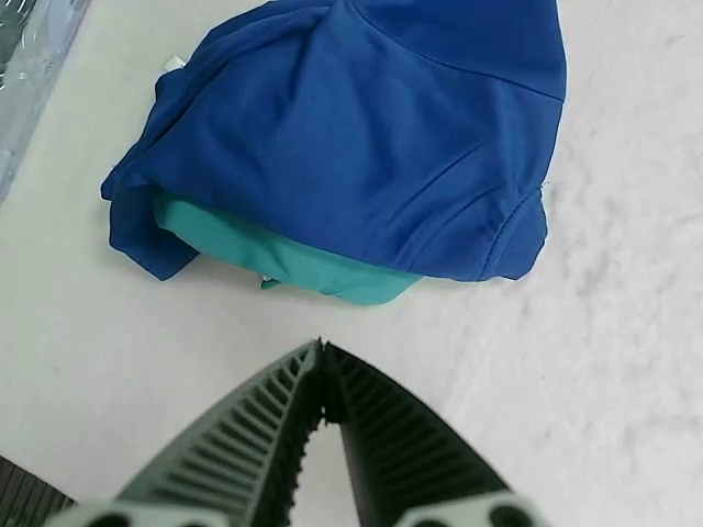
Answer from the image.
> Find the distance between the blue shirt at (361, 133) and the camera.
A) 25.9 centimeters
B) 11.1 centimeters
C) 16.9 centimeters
A
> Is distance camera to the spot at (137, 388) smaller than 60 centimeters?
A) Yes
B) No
A
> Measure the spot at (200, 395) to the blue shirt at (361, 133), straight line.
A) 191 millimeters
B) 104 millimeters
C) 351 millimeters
A
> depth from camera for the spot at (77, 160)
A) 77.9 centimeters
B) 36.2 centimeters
B
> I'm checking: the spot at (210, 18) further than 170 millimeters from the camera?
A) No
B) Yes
B
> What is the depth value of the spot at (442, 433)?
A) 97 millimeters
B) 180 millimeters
A
